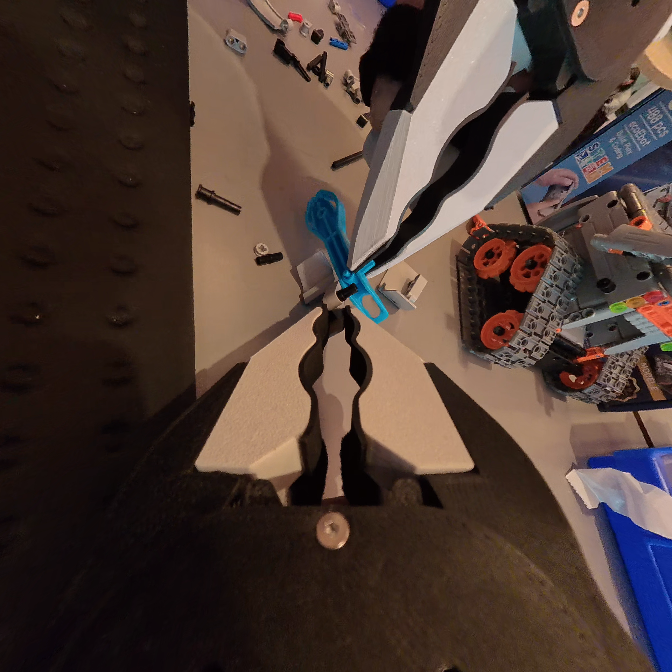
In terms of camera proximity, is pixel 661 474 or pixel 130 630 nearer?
pixel 130 630

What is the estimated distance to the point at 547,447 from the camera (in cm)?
24.3

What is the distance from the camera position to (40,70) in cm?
12.0

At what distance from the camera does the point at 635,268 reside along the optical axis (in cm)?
17.6

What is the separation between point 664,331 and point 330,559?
28.1cm

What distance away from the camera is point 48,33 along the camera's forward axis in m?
0.127

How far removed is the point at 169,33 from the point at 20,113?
0.360ft

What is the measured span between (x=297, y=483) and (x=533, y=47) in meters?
0.208

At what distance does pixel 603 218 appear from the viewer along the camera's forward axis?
7.91 inches

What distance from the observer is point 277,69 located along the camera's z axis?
0.236 metres

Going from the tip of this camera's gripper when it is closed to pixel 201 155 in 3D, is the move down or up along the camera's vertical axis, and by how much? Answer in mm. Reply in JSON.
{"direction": "up", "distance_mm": 94}

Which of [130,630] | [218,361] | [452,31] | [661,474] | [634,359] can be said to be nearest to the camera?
[130,630]

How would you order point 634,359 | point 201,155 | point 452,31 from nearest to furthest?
1. point 452,31
2. point 201,155
3. point 634,359

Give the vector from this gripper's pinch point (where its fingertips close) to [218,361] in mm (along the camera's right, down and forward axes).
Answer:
(-57, 27, -16)

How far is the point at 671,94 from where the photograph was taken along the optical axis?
294 millimetres

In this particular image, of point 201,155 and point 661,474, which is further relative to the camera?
point 661,474

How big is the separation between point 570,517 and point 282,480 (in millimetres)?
277

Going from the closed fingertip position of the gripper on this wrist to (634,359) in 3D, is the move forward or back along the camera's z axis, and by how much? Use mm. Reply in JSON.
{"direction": "forward", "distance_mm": 94}

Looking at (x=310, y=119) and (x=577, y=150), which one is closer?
(x=310, y=119)

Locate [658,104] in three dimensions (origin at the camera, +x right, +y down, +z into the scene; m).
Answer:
(0.345, -0.248, 0.301)

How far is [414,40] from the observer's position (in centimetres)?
10.3

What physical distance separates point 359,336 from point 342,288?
0.042 meters

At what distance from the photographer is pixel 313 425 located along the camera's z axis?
74mm

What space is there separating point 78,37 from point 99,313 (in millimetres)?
142

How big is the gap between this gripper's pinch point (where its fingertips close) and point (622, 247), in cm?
18.0

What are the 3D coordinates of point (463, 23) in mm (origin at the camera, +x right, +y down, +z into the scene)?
(40, -99, 89)

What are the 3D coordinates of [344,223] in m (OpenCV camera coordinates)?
(0.005, -0.062, 0.156)
